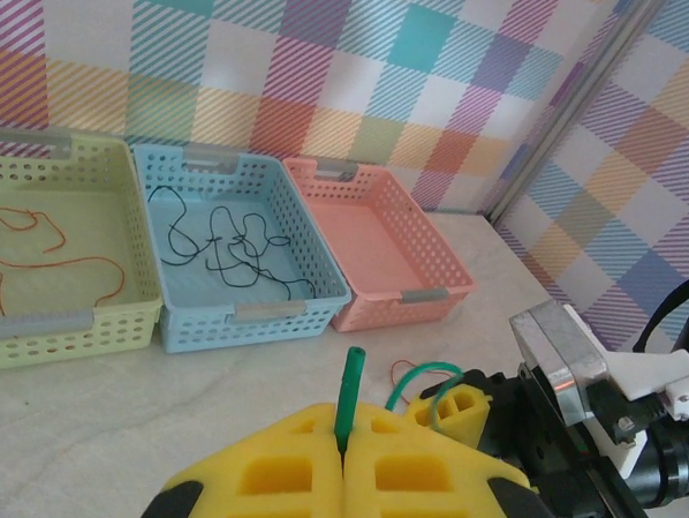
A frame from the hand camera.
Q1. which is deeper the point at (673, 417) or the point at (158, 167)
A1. The farther one is the point at (158, 167).

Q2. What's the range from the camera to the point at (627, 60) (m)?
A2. That's 0.813 m.

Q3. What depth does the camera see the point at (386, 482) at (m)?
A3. About 0.071 m from the camera.

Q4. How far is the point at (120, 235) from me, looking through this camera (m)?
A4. Somewhere near 0.571 m.

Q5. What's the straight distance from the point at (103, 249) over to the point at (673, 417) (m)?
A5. roughly 0.566 m

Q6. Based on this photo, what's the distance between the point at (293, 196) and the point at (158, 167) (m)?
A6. It's about 0.189 m.

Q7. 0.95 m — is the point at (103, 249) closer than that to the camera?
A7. yes

